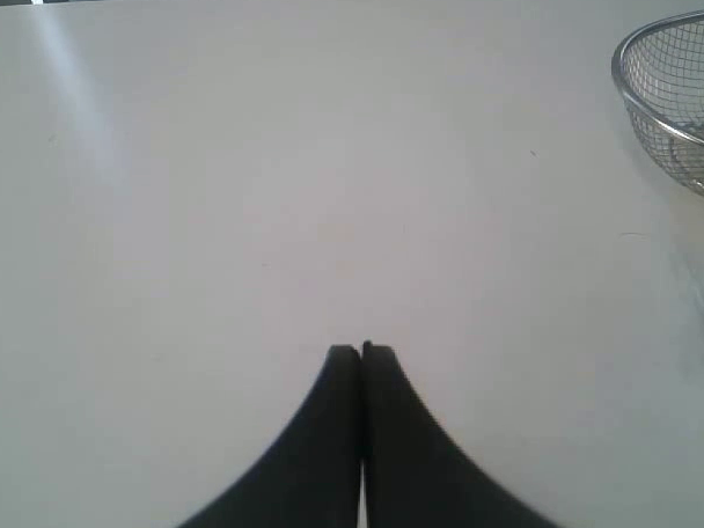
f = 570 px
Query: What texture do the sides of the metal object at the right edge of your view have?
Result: They are made of a fine wire mesh with a grid-like pattern.
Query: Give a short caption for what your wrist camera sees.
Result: Wire mesh basket on a white tabletop
Query: depth from camera for the basket at 627,92
Result: About 33.5 centimeters.
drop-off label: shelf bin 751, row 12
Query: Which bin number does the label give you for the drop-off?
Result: Bin 751
Query: Find the distance between the surface at 50,160 and the camera.
Result: About 43.3 centimeters.
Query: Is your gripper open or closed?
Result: Closed, or nearly so
